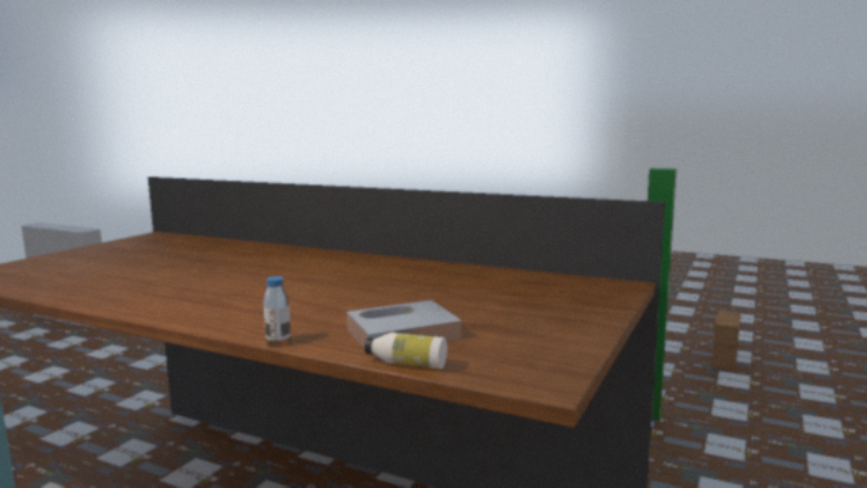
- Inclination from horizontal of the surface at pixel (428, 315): 1 degree
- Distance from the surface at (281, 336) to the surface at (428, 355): 30.6 centimeters
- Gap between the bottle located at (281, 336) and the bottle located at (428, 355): 17.4 centimeters
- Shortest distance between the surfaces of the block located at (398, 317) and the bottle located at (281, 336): 11.7 centimeters
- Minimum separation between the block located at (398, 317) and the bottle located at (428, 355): 1.4 centimeters
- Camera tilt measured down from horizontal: 12 degrees
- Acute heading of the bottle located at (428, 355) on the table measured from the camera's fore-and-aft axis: 73 degrees
